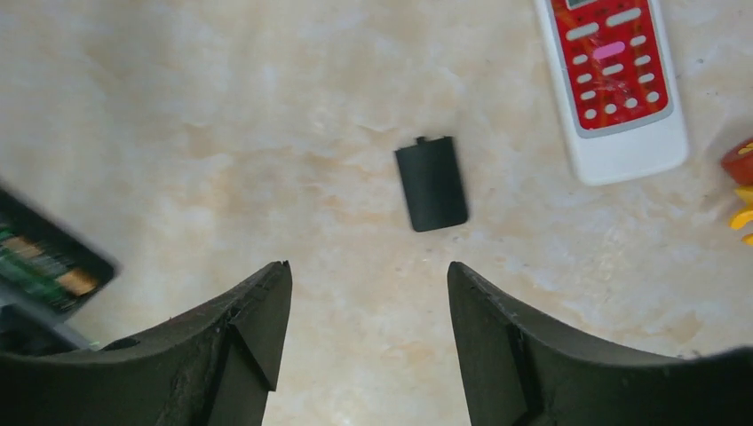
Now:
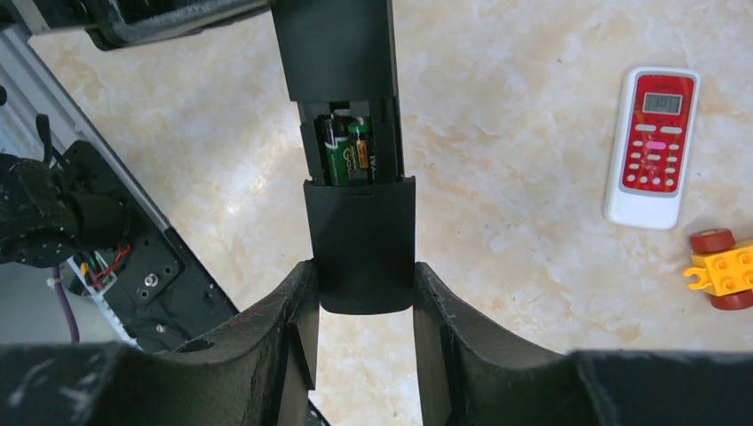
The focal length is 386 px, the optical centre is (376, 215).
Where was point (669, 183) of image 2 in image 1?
[653, 97]
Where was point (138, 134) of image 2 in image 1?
hidden
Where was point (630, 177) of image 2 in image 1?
[590, 114]
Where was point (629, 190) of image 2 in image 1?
[594, 133]
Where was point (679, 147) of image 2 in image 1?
[648, 37]
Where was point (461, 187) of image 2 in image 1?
[377, 212]
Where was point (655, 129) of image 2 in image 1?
[598, 26]
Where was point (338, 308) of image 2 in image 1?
moved
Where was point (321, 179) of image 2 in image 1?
moved
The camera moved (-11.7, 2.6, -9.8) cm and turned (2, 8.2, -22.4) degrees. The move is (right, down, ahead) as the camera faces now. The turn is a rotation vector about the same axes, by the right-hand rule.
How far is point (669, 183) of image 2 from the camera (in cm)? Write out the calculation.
In image 1: (653, 97)
Lens distortion: small
Corrected for the turn = (653, 97) rotated by (-2, -8.2, 22.4) degrees = (595, 214)
Shift in x = 595 - 669 = -74 px
Pixels from centre = 595 - 376 = 219 px
Depth = (focal length × move right - pixels from centre × move ahead) / shift = (386 × (-11.7) - 219 × (-9.8)) / (-74) = (-4516.2 - (-2146.2)) / (-74) = -2370 / (-74) = 32.0 cm
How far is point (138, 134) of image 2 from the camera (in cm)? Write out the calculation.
In image 1: hidden, so can't triangulate
Estimated depth ≈ 42.9 cm
